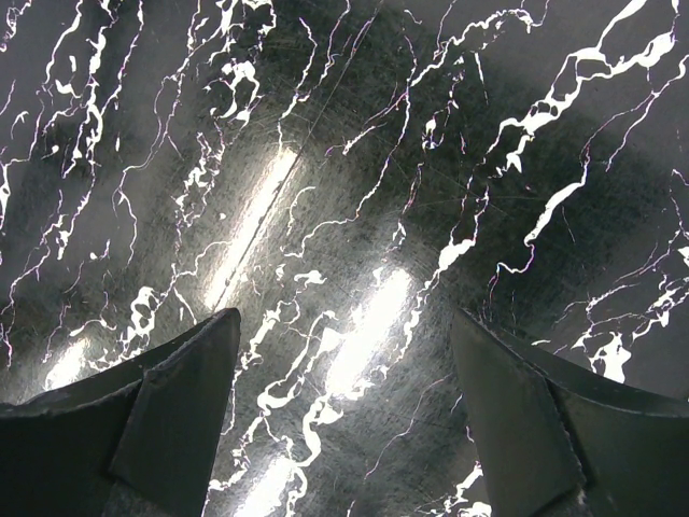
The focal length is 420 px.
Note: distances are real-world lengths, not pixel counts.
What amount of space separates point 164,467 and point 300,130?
24.4cm

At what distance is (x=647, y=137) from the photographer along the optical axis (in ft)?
0.810

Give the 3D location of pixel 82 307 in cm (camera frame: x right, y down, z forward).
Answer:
(-23.0, 3.8, 36.0)

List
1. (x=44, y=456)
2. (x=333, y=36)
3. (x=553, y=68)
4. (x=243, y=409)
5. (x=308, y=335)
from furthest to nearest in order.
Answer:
(x=243, y=409)
(x=308, y=335)
(x=333, y=36)
(x=553, y=68)
(x=44, y=456)

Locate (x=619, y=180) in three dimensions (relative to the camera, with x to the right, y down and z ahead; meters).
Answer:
(0.165, -0.050, 0.254)

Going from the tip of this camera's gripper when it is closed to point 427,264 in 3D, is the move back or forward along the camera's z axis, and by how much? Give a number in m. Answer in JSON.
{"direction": "forward", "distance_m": 0.140}

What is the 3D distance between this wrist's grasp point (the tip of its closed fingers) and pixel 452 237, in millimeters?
155

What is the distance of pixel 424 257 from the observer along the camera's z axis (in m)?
0.288

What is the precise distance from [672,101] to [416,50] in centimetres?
15.2

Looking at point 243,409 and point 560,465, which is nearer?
point 560,465

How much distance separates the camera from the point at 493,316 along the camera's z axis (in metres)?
0.285

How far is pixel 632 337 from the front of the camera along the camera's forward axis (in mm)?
268

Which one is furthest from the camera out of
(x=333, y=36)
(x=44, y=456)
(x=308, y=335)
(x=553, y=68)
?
(x=308, y=335)

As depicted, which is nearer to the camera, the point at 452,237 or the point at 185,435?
the point at 185,435

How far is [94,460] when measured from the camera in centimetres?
6.5

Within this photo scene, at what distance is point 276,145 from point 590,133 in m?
0.203

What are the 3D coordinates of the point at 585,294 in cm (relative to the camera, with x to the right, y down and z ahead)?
(15.2, 2.0, 27.0)

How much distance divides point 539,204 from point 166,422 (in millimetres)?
249

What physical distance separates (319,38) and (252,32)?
0.048 m

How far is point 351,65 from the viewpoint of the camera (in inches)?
10.88

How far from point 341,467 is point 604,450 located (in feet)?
1.002

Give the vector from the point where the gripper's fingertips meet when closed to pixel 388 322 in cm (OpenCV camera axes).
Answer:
(3.0, 2.3, 15.3)

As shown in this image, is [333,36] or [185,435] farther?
[333,36]

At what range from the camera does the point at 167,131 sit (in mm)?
314

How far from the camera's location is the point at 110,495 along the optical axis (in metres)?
0.070

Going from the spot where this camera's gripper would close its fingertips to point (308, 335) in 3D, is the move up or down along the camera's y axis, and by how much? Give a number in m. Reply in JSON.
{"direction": "down", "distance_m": 0.035}

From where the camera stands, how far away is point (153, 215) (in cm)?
32.9
